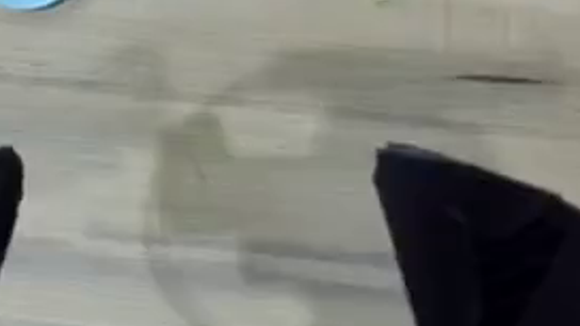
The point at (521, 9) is zero centimetres above the table.
